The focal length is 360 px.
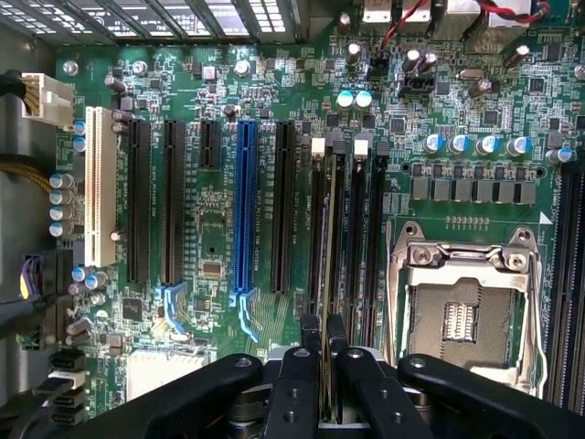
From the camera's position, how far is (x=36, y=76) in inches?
7.02

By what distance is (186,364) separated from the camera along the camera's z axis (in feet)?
0.646

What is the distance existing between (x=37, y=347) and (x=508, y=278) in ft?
0.805

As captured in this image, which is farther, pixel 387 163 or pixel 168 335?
pixel 168 335

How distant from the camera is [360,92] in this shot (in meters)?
0.178

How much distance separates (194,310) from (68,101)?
0.134 meters

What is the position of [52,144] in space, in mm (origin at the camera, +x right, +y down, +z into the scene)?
(-138, -46, 205)

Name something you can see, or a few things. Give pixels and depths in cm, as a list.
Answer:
- ram (328, 229): 18.6 cm
- green motherboard (211, 239): 20.0 cm
- open CPU socket (462, 315): 18.5 cm

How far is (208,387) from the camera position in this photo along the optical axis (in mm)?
90

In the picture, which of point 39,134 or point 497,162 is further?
point 39,134

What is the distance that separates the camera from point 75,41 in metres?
0.196

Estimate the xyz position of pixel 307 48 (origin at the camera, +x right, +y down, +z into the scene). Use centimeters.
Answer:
(0.8, -9.2, 18.8)

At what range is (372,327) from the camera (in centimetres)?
19.0

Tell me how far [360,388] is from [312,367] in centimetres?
1.7

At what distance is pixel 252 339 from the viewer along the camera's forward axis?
0.200 m

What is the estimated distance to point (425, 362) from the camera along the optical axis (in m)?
0.104

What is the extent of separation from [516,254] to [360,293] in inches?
3.10
